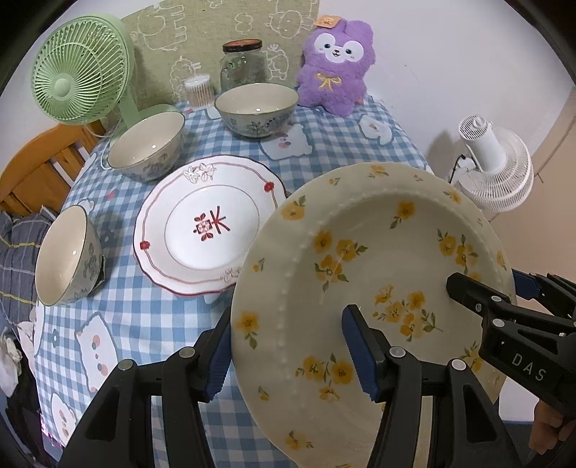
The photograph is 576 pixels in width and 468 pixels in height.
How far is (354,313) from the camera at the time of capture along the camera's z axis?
0.348 feet

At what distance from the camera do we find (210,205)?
25.4 cm

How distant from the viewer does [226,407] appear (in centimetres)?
16.5

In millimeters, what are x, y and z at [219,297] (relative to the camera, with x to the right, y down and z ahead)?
(-72, 47, 212)

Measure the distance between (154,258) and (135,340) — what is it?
0.095m

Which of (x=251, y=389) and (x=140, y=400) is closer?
(x=140, y=400)

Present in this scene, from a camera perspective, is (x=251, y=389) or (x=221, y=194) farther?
(x=221, y=194)

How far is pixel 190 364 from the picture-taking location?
68mm

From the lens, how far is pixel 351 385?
0.109 metres

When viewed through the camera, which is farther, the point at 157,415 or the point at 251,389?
the point at 157,415

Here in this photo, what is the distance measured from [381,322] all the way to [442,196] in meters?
0.098

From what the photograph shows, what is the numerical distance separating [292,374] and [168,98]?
58.3cm

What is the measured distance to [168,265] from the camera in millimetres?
204

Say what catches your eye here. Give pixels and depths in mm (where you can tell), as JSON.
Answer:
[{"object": "purple plush toy", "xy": [334, 64], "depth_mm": 282}, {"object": "blue checked tablecloth", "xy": [144, 324], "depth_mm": 194}, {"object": "wooden chair", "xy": [32, 165]}, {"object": "glass jar", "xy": [243, 63]}, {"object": "green desk fan", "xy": [79, 72]}, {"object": "cotton-swab tub", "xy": [198, 90], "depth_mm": 320}]

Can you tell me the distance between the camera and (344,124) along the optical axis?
0.347 metres

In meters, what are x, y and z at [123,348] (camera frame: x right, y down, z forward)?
(-0.188, 0.109, 0.178)

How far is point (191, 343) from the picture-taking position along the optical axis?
0.190 metres

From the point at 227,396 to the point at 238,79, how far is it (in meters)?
0.467
